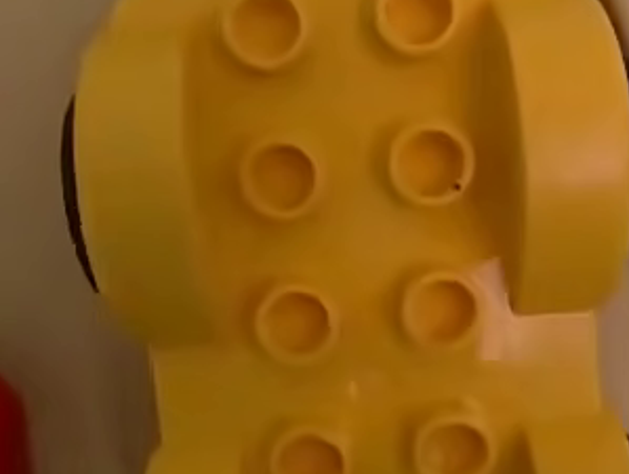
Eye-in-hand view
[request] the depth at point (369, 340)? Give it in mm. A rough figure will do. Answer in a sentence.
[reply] From the viewpoint of this photo, point (369, 340) is 81 millimeters away.
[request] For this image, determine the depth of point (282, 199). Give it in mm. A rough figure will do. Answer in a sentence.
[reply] In camera coordinates, point (282, 199) has a depth of 81 millimeters.
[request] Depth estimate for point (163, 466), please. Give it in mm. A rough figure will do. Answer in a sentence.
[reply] The depth of point (163, 466) is 82 millimeters.
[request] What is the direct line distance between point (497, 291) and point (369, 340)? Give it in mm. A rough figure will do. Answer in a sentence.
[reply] The segment joining point (497, 291) and point (369, 340) has a length of 14 millimeters.
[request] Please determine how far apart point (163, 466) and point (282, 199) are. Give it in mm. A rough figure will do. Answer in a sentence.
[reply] Point (163, 466) and point (282, 199) are 29 millimeters apart.
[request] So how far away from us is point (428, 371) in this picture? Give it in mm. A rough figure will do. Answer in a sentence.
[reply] Point (428, 371) is at a depth of 80 millimeters.
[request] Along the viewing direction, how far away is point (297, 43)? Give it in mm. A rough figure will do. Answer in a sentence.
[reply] The camera sees point (297, 43) at a depth of 79 millimeters.
